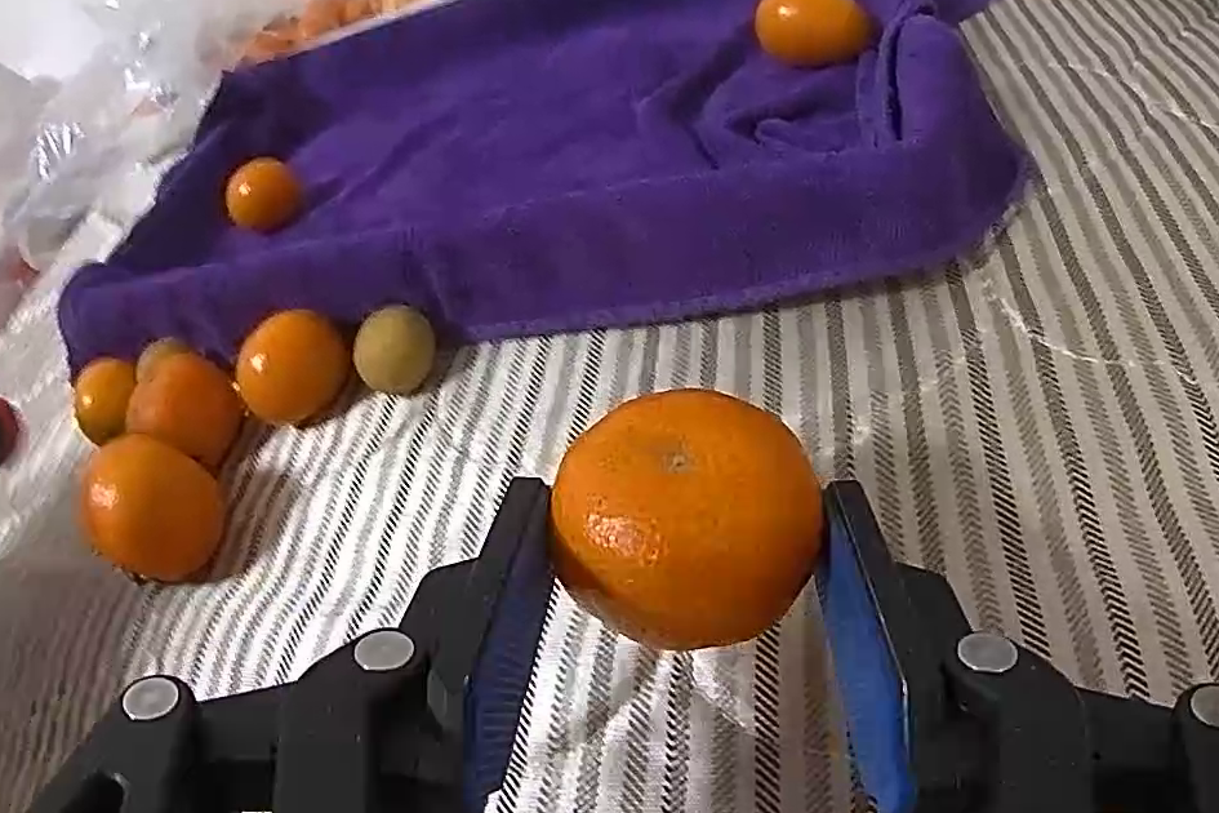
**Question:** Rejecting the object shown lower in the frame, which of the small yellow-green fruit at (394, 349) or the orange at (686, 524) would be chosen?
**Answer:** The small yellow-green fruit.

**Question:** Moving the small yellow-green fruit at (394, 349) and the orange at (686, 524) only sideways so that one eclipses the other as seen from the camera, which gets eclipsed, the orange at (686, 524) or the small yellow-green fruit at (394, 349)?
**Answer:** The small yellow-green fruit.

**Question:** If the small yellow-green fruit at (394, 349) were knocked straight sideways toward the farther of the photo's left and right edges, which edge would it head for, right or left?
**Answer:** Right.

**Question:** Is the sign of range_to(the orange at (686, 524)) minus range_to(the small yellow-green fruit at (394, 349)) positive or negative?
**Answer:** Negative.

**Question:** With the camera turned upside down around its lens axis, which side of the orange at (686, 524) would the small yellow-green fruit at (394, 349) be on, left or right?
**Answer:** Right.

